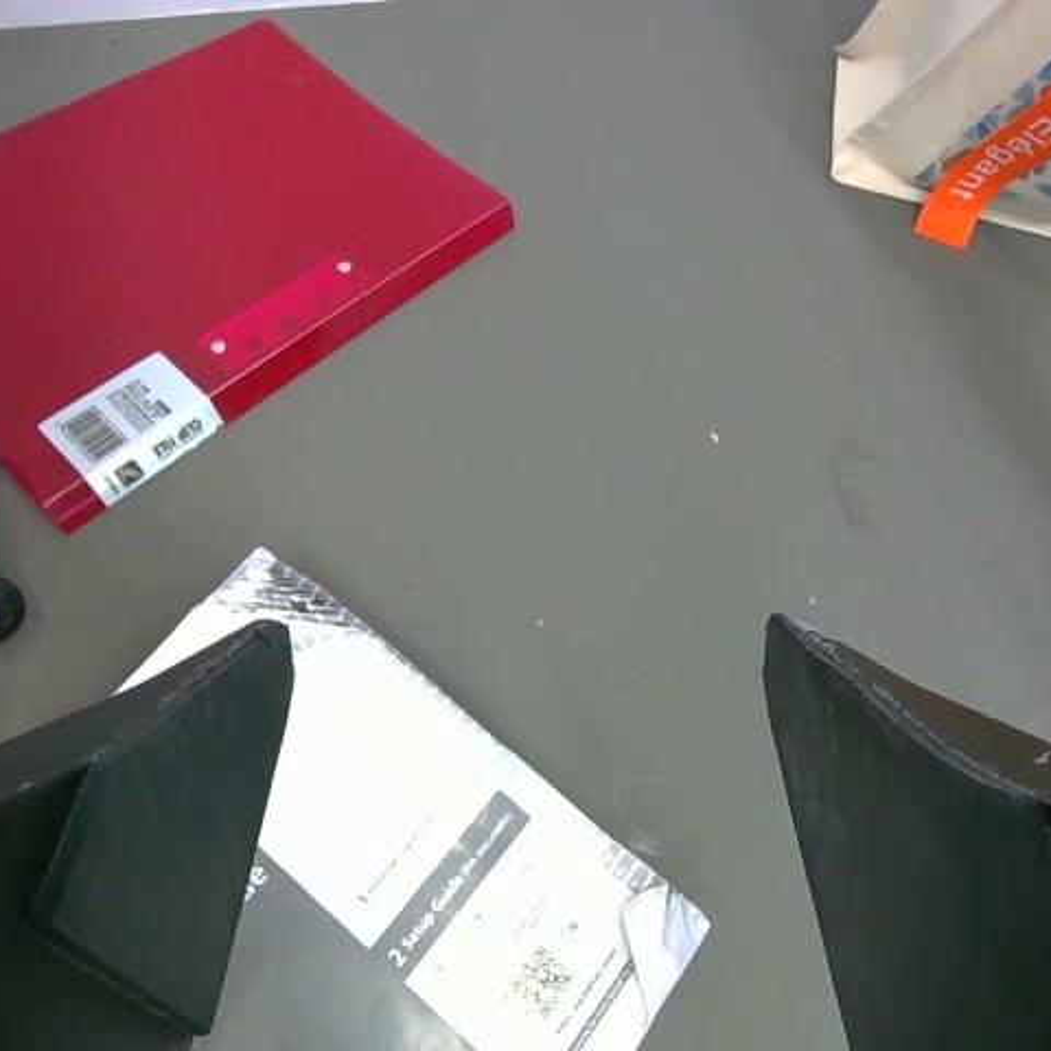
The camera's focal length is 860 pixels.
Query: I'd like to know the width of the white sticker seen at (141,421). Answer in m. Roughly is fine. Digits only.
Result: 0.07
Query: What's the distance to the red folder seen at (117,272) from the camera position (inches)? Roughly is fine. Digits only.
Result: 18
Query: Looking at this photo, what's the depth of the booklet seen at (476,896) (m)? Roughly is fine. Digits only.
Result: 0.35
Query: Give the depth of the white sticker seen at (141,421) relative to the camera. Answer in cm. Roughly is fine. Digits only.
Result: 42
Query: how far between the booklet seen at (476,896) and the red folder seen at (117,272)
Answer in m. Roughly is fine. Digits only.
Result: 0.37
